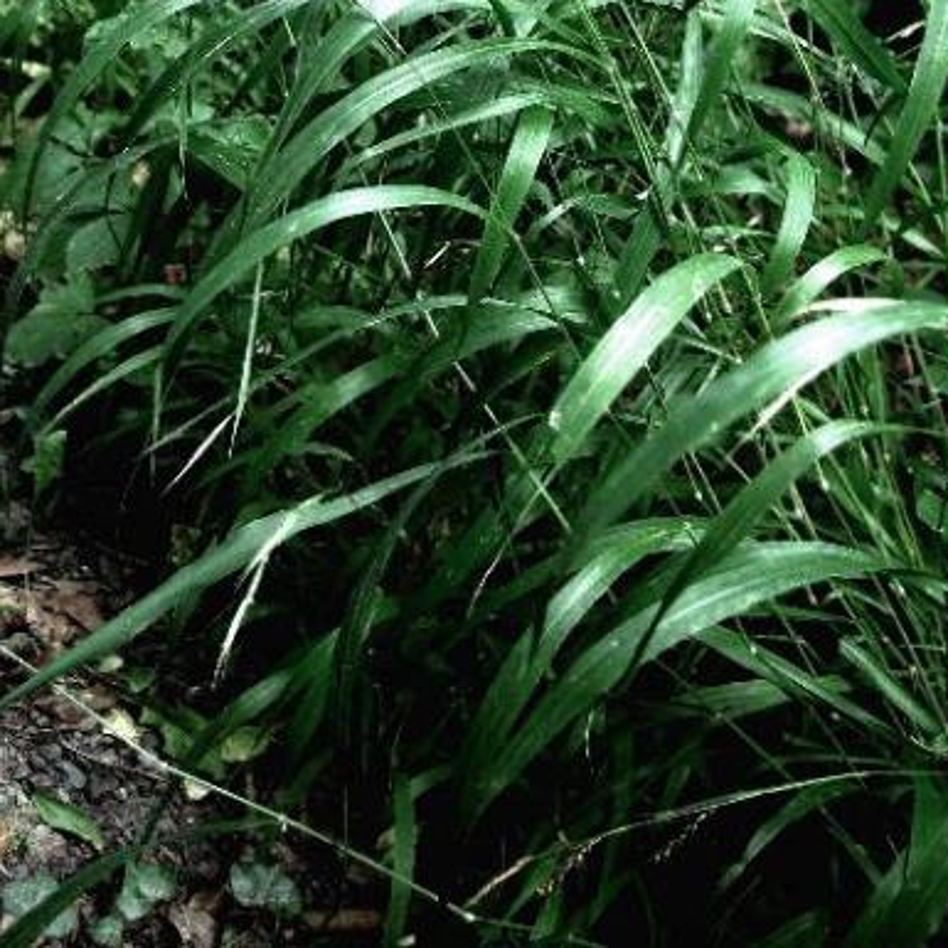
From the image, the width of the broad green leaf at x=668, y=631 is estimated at 1.9 centimeters.
